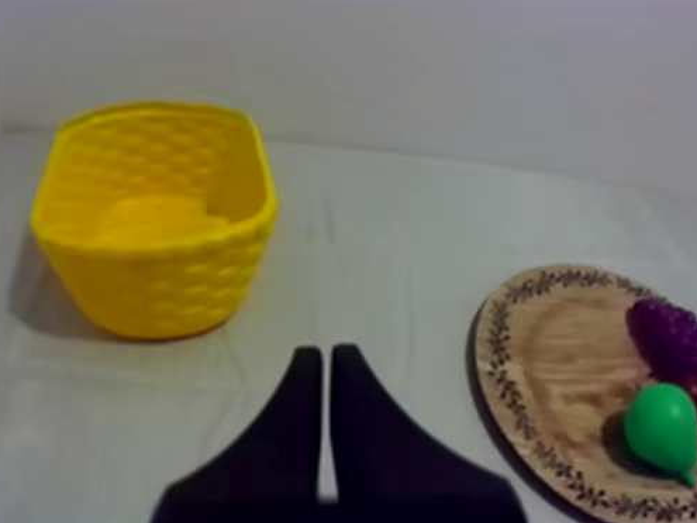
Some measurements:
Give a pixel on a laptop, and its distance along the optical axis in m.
Laptop not found

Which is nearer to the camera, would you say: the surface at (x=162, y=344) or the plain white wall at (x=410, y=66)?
The surface at (x=162, y=344)

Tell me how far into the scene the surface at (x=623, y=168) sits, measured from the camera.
0.790 meters

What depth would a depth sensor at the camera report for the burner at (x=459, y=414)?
Not in view

